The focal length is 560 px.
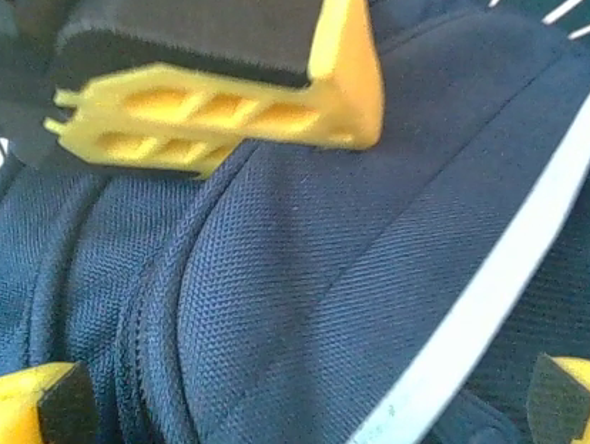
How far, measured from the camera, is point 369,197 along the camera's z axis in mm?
114

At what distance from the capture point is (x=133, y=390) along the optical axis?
0.097m

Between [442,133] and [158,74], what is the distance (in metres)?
0.068

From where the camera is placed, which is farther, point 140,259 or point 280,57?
point 140,259

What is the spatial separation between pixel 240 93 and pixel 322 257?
0.114ft

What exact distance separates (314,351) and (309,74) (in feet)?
0.153

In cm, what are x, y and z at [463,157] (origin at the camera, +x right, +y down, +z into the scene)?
(3.7, -1.4, 12.2)

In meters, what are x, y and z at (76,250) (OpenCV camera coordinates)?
(-0.046, 0.006, 0.119)

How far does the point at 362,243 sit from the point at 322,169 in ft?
0.057

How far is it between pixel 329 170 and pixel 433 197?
0.072 ft

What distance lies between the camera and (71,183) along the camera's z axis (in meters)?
0.125

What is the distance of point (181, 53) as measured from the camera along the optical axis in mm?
79

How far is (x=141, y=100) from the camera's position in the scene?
9.3 cm

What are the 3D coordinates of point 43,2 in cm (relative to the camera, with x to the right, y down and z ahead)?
(-3.3, -2.9, 7.2)

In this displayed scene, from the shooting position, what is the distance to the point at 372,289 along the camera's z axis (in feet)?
0.341

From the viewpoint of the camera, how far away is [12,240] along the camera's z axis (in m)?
0.129

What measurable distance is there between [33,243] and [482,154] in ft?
0.334

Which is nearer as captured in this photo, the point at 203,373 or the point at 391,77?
the point at 203,373

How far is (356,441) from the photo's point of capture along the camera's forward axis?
0.300 ft

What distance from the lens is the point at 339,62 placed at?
94 mm

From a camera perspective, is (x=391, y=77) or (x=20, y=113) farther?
(x=391, y=77)
